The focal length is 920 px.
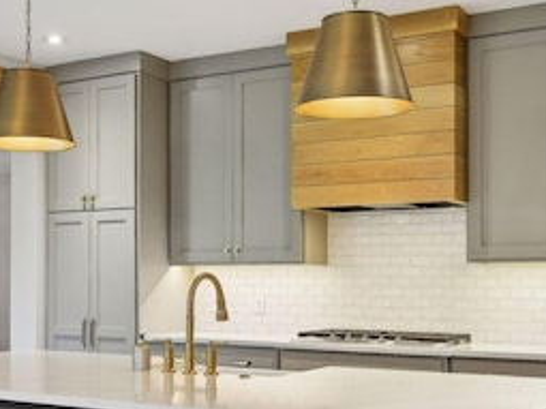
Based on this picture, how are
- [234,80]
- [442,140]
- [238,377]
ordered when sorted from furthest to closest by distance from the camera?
[234,80], [442,140], [238,377]

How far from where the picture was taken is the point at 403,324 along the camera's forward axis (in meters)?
5.51

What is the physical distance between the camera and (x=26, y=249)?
20.7ft

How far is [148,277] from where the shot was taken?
5880 mm

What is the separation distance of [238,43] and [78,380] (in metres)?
3.13

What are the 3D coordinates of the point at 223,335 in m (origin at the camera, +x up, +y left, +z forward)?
(-0.85, 0.32, 5.92)

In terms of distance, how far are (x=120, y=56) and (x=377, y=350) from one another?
103 inches

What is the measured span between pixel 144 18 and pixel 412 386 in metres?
3.02

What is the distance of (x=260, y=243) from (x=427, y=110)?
1.35 m

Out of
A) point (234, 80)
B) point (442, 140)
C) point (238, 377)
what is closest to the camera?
point (238, 377)

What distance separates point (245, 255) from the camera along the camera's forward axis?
5753mm

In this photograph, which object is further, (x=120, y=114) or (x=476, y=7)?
(x=120, y=114)

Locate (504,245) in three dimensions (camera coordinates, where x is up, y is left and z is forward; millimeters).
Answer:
(-223, -1233, 4949)

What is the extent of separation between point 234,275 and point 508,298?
1.88 metres

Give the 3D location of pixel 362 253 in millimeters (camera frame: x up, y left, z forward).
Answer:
(-311, -557, 5724)

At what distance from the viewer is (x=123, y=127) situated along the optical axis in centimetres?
595

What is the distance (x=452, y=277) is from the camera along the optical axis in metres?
5.38

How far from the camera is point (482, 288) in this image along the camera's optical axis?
5283mm

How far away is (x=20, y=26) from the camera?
17.6ft

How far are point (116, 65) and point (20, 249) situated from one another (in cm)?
147

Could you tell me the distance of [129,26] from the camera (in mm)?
5382

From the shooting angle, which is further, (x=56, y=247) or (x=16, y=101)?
(x=56, y=247)

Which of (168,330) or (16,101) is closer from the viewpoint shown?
(16,101)
